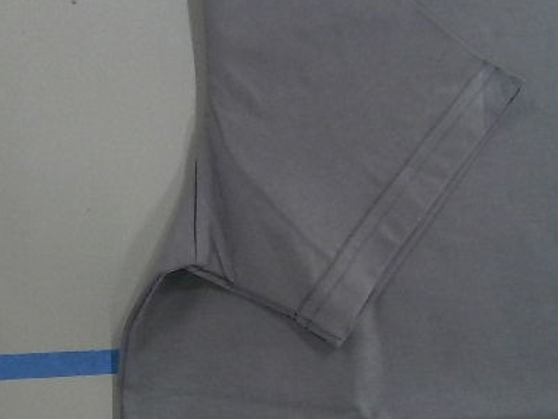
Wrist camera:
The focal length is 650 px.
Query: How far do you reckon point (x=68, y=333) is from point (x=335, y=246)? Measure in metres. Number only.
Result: 0.123
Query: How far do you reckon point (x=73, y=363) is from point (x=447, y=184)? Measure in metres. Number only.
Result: 0.192
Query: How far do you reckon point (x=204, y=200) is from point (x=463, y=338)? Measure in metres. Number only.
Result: 0.134
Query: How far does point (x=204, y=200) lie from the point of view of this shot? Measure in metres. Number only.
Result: 0.295
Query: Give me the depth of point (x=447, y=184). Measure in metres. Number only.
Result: 0.324
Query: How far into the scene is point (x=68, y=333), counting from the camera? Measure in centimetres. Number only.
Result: 26.7
